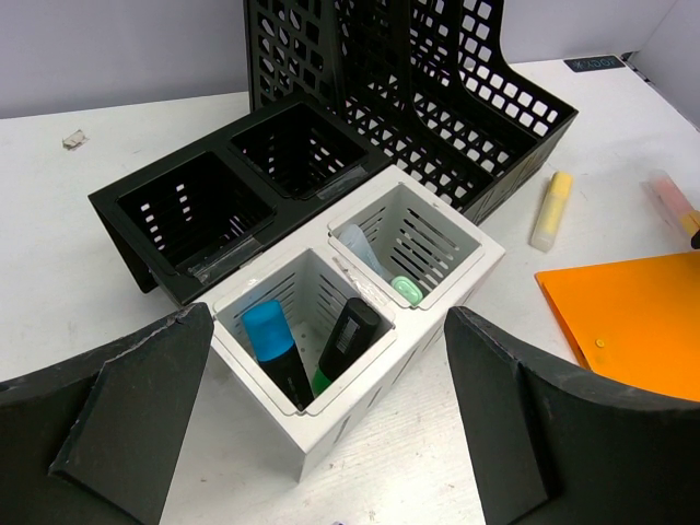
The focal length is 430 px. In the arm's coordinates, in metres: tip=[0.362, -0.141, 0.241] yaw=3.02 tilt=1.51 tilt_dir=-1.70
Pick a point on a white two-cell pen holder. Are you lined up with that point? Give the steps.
White two-cell pen holder: pixel (403, 328)
Spot straight below the gripper: (308, 401)
Offset right in the picture ~ 0.053 m
Offset up in the picture ~ 0.045 m
Picture right, in the arm's axes = (cos(yaw), sin(yaw)) = (cos(3.02), sin(3.02)) = (-0.993, 0.121)
Picture up, in the arm's axes = (-sin(yaw), cos(yaw)) = (-0.121, -0.993)
Move = offset right * picture right + offset up * picture up = 0.053 * (-0.993, 0.121) + 0.045 * (-0.121, -0.993) = (-0.058, -0.038) m
New position = tip + move = (0.362, -0.141) + (-0.058, -0.038) = (0.304, -0.179) m
Distance to move = sqrt((-0.058)**2 + (-0.038)**2) = 0.069 m
Lined up (within 0.02 m)? 0.069 >= 0.02, so no
